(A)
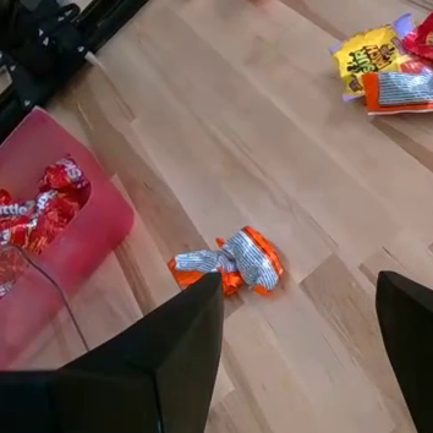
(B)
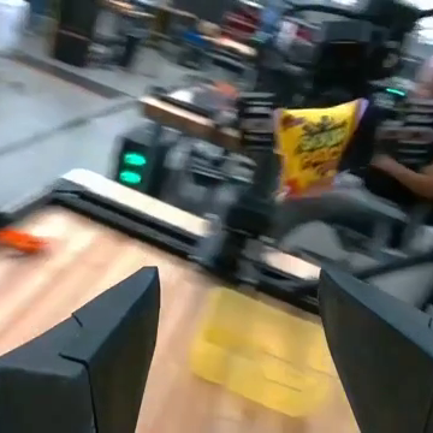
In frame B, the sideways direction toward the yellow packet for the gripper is right.
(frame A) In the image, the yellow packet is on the right.
